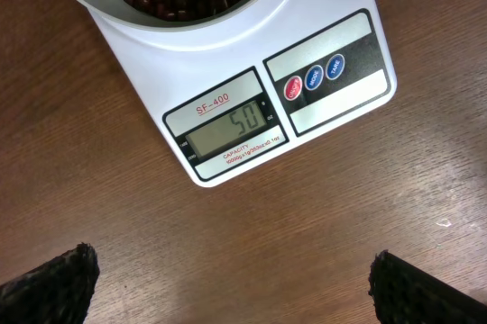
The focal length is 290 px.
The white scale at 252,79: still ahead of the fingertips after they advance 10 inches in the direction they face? no
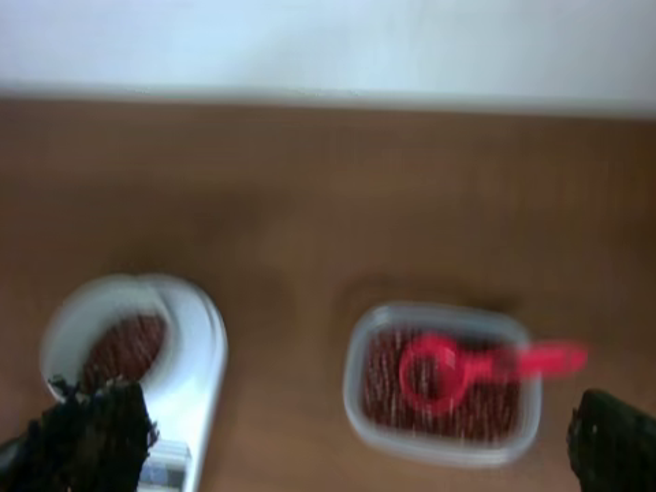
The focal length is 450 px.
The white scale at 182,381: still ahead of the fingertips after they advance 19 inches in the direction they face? no
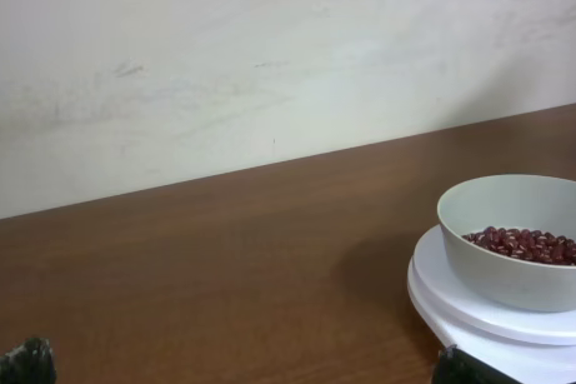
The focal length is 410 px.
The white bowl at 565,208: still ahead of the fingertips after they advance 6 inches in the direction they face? yes
